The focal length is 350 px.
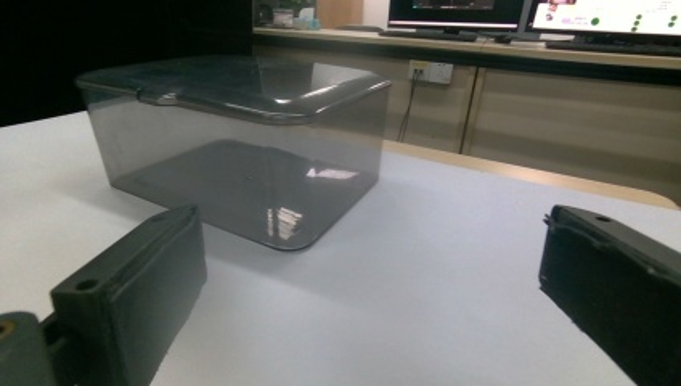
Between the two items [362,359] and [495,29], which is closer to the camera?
[362,359]

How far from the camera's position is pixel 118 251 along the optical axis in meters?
0.07

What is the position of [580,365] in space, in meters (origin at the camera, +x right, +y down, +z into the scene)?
(0.122, 0.088, 0.176)

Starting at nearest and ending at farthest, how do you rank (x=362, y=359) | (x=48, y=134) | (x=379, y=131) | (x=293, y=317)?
(x=362, y=359)
(x=293, y=317)
(x=379, y=131)
(x=48, y=134)

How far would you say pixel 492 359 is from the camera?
0.18m

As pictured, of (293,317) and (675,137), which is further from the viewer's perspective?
(675,137)

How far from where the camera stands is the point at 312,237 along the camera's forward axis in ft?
0.83

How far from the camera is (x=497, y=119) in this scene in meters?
1.40

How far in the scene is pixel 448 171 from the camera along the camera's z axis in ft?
1.28

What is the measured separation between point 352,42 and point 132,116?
53.44 inches

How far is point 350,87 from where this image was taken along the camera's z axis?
0.27 m

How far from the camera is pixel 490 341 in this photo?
7.36 inches

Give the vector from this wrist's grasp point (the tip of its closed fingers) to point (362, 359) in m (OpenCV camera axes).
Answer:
(0.002, 0.078, 0.064)

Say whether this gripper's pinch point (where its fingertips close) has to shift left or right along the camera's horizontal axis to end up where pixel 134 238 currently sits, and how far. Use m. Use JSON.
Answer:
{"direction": "left", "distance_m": 0.051}

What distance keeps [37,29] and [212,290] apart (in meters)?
1.36

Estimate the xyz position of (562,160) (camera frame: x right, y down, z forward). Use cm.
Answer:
(87.6, -12.6, 136.1)

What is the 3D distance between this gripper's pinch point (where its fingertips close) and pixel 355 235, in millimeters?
162

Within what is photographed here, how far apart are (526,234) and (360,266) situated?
0.14m

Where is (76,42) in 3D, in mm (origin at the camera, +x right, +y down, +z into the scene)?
(-908, -515, 1193)

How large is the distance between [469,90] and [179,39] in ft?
3.95

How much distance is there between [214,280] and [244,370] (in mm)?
71

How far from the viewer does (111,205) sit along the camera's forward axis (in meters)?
0.30

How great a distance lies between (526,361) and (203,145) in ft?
0.77

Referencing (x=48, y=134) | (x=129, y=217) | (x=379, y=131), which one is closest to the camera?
(x=129, y=217)

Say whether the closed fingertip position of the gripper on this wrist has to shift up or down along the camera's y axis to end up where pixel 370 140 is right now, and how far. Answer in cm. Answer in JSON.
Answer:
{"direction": "up", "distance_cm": 5.2}

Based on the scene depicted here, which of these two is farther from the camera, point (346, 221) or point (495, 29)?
point (495, 29)

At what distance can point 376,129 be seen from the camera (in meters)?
0.32
